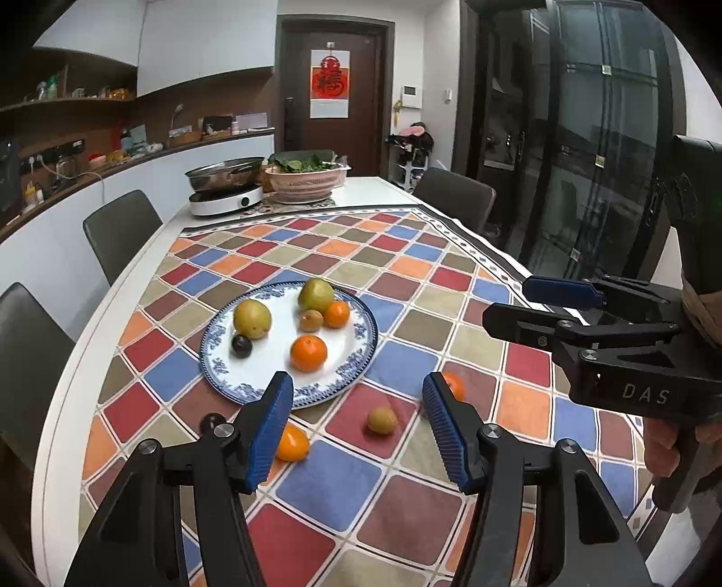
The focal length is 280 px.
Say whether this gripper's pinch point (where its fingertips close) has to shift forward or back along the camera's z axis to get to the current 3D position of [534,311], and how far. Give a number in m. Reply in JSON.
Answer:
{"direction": "back", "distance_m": 0.019}

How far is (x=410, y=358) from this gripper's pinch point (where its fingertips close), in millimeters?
194

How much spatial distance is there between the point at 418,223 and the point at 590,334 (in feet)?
2.11

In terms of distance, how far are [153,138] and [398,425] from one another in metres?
2.46

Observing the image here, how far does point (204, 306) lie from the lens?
1.247 ft

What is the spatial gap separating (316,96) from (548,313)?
98.11 inches

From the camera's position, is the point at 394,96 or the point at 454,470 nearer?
the point at 454,470

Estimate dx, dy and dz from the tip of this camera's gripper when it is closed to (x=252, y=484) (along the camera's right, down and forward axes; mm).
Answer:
(-30, 16, -67)

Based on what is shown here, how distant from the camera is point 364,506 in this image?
0.589ft

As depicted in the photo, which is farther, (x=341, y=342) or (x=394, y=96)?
(x=394, y=96)

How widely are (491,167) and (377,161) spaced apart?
3.316ft

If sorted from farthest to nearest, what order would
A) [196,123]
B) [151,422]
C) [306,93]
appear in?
[306,93] → [196,123] → [151,422]

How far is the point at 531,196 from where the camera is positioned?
50.38 inches

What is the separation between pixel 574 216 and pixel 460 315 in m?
1.22

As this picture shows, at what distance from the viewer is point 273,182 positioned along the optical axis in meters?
0.74

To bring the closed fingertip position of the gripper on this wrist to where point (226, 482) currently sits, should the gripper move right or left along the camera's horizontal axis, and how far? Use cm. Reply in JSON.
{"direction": "left", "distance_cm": 3.4}

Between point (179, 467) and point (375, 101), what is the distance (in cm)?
266.9

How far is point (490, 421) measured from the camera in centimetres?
24.1

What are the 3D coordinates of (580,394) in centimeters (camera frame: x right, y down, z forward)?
(7.7, 3.0, 6.9)

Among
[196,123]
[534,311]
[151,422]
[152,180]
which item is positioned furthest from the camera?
[196,123]

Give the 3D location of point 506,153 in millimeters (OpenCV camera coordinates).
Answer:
(1479, -1526, 2160)

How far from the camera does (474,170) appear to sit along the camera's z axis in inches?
68.84

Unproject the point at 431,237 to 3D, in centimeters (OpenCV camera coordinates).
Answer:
(16.9, -15.9, 61.0)

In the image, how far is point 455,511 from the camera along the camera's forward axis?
0.561 feet

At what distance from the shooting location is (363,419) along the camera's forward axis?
249mm

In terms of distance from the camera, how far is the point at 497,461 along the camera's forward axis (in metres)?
0.06

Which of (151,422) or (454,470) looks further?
(151,422)
